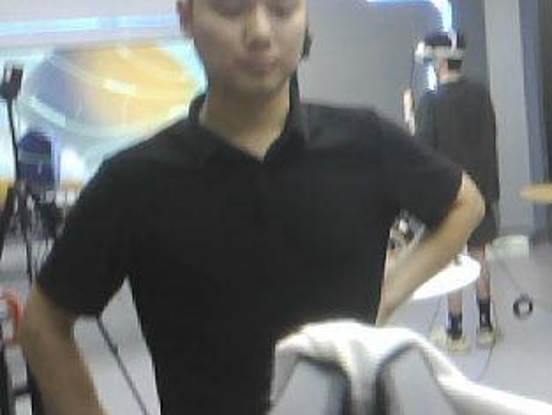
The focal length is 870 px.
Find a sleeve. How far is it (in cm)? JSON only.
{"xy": [82, 274], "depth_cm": 117.6}
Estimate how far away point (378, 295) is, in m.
1.27
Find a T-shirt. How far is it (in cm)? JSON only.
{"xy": [238, 248], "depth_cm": 115.3}
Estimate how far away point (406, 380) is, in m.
0.10
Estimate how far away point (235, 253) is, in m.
1.15
